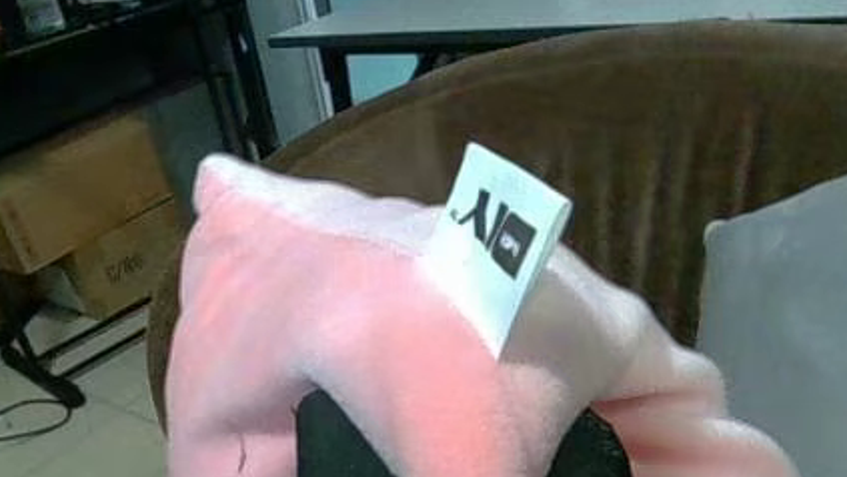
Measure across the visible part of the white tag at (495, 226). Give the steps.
Actual span ≈ 1.3 cm
Edges: (456, 303), (524, 171)
Apparent span = sqrt((524 - 456)^2 + (303 - 171)^2) = 148 px
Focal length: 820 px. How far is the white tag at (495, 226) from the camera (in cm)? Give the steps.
Distance = focal length * actual span / apparent span = 820 * 1.3 / 148 = 7.2 cm
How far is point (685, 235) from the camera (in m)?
0.70
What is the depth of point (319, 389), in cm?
8.9
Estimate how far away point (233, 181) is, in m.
0.16
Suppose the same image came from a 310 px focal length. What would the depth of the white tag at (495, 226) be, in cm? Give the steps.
Distance = focal length * actual span / apparent span = 310 * 1.3 / 148 = 2.7 cm
